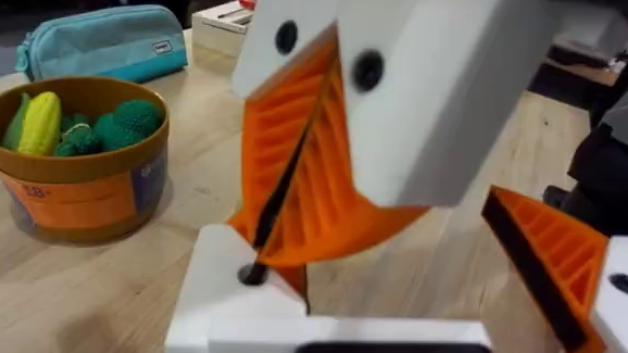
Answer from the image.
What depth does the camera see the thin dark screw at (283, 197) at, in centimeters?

About 16.0 centimeters

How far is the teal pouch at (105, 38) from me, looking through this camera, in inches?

About 20.2 inches

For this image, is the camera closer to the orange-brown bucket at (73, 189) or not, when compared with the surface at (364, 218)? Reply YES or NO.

NO

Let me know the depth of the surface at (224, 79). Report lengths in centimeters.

About 65.4 centimeters

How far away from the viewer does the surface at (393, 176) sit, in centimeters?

About 10.6 centimeters

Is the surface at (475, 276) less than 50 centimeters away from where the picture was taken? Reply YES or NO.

YES

